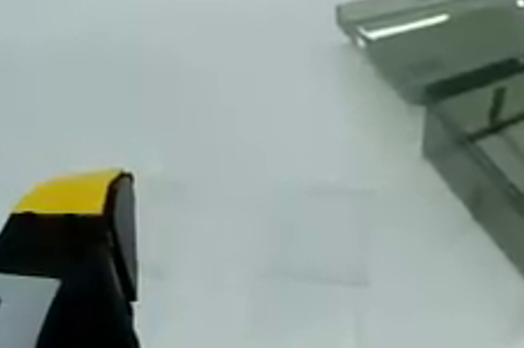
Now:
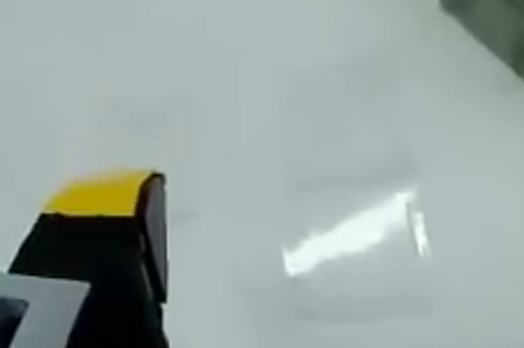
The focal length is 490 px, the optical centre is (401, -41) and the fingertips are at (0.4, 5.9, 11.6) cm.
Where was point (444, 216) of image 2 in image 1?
[389, 328]
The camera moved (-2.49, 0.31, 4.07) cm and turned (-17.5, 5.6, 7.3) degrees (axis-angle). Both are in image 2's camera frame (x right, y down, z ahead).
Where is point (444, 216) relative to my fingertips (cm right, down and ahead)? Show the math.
Match in image 1: (389, 328)
Lens distortion: too large to triangulate
Depth by eye ≈ 15.8 cm
Right of the camera ≈ 1.5 cm
Down from the camera ≈ 9.2 cm
Offset = (right, down, depth) − fingertips = (1.5, 9.2, 15.8) − (0.4, 5.9, 11.6) = (1.1, 3.3, 4.2) cm
Between the fingers? no
